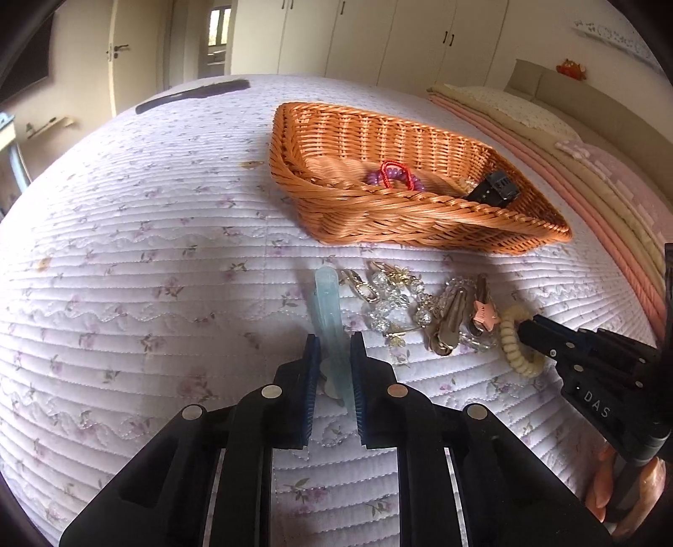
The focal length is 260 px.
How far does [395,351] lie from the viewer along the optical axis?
5.24 inches

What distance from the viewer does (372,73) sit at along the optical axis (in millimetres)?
1496

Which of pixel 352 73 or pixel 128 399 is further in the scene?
pixel 352 73

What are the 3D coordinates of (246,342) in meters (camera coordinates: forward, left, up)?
(0.121, 0.045, -0.032)

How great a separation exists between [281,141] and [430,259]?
138mm

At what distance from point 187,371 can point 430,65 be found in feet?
7.641

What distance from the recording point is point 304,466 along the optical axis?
0.088 m

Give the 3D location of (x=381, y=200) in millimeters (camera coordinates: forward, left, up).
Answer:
(121, -22, 38)

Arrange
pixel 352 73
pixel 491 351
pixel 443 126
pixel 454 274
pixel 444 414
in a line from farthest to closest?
pixel 352 73, pixel 443 126, pixel 454 274, pixel 491 351, pixel 444 414

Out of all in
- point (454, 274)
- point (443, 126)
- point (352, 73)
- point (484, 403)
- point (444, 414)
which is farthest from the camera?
point (352, 73)

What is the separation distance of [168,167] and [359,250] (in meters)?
0.227

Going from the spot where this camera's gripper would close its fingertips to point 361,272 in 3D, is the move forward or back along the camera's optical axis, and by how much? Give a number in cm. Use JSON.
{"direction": "forward", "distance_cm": 3.7}

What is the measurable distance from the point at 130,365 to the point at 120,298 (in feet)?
0.154

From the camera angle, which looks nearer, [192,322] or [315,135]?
[192,322]

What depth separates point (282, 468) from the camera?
0.085 metres

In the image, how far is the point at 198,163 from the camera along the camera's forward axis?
0.231 m

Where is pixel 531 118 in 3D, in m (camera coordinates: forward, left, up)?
(0.627, -0.744, 0.610)

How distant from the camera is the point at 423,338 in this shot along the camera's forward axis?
0.466 feet

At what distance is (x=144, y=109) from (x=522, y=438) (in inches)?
32.53

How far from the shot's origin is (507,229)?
14.6cm

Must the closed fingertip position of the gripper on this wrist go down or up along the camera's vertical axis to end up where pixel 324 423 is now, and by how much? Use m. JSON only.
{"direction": "down", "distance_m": 0.029}

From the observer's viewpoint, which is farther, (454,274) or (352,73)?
(352,73)

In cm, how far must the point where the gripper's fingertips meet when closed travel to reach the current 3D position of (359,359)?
3.7

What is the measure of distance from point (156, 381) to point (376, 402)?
103 millimetres

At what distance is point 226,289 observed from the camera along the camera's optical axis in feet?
0.457

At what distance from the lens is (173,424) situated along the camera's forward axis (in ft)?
0.180

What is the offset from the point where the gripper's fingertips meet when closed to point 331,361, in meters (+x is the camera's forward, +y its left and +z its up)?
(-0.008, 0.002, -0.006)
